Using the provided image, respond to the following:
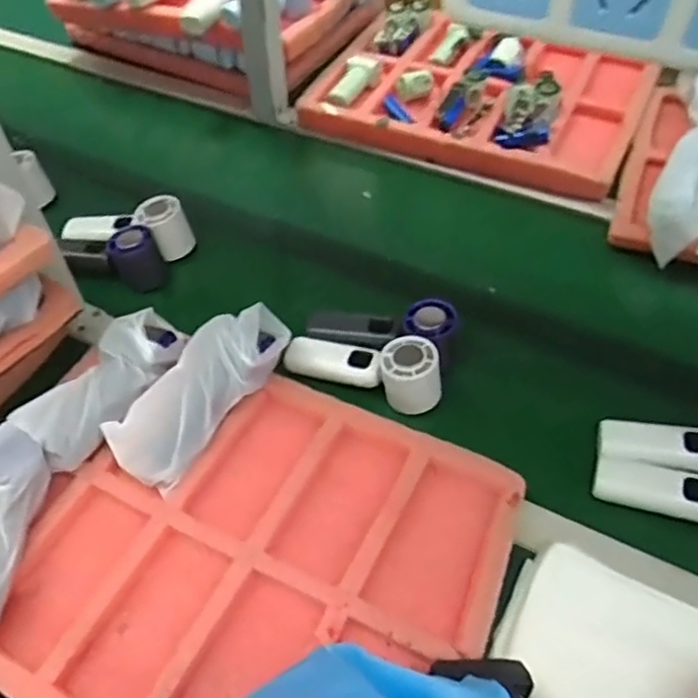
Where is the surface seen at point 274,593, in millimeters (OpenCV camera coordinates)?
(-58, 190, 482)

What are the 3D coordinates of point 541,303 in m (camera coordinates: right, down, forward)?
(0.235, -0.054, 0.805)

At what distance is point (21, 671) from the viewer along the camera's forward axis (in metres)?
0.436

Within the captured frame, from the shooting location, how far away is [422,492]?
537 millimetres

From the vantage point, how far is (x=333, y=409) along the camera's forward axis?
588mm

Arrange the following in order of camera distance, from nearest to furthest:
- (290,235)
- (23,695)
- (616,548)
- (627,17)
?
1. (627,17)
2. (23,695)
3. (616,548)
4. (290,235)

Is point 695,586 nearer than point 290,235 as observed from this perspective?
Yes

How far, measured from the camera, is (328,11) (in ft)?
3.227

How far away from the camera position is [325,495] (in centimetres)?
53.9

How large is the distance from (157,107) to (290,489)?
747 mm

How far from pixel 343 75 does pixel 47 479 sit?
27.19 inches

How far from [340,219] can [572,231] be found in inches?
12.54

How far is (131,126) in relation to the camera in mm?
1027

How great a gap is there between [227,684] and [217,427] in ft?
0.687

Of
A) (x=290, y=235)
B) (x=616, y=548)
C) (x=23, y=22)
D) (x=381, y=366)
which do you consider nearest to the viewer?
(x=616, y=548)

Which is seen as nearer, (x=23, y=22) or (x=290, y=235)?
(x=290, y=235)

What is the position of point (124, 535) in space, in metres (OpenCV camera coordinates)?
(-0.188, 0.157, 0.516)

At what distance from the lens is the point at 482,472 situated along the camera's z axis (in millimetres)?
546

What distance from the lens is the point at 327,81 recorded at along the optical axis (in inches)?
36.93

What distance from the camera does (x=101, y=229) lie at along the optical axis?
0.755 meters

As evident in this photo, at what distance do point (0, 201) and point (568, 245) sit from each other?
60.4 centimetres

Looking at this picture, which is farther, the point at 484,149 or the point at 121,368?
the point at 484,149

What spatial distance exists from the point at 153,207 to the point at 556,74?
0.573m
